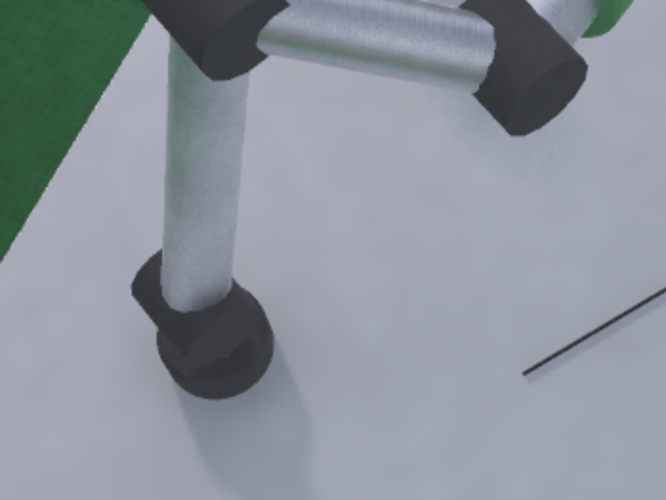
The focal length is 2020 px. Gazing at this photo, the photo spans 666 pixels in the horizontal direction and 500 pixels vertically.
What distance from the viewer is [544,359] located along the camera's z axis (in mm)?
1443

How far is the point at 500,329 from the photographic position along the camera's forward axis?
146.0 centimetres

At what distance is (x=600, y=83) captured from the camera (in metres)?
1.53

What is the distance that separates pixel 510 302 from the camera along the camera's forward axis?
1467 mm

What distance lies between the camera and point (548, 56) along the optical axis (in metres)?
1.15

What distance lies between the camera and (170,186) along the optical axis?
4.130 feet
